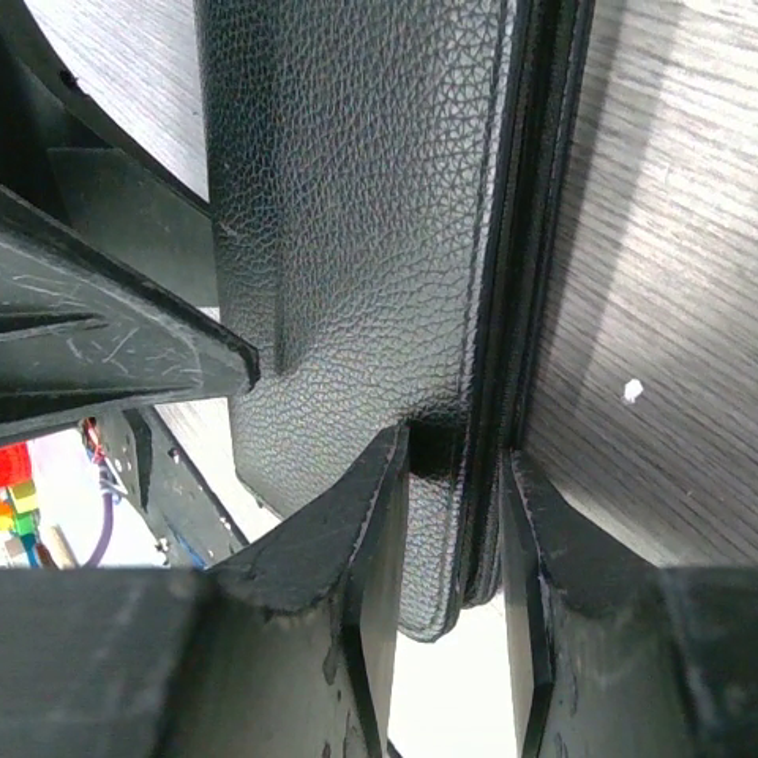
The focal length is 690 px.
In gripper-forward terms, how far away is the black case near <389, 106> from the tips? 0.036m
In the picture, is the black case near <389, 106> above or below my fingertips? above
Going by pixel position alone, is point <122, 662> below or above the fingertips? below
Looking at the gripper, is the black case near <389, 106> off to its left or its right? left
